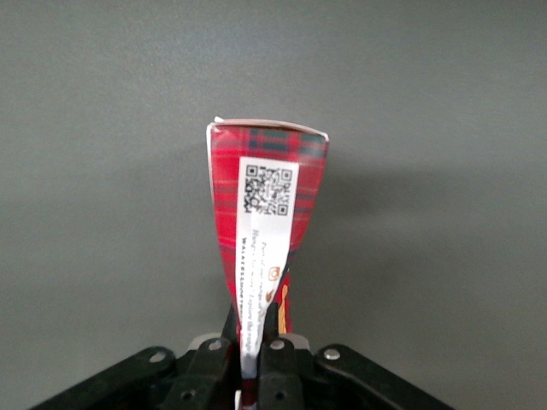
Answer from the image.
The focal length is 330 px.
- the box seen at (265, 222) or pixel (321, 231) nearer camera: box seen at (265, 222)
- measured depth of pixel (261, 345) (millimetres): 118
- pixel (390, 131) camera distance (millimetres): 227
